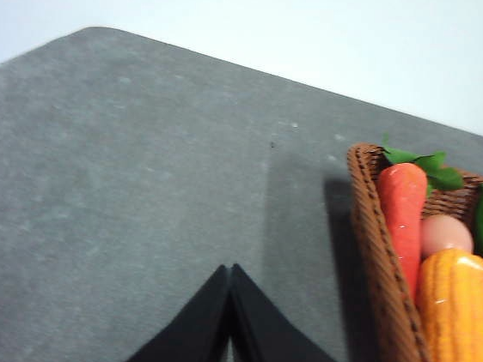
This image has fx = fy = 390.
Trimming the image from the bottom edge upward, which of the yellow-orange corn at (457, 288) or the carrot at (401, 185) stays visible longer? The carrot
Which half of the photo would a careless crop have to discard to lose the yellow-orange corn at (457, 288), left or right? Right
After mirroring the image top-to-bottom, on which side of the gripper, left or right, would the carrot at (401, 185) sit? Right
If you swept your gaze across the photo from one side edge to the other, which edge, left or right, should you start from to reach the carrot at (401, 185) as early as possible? Right
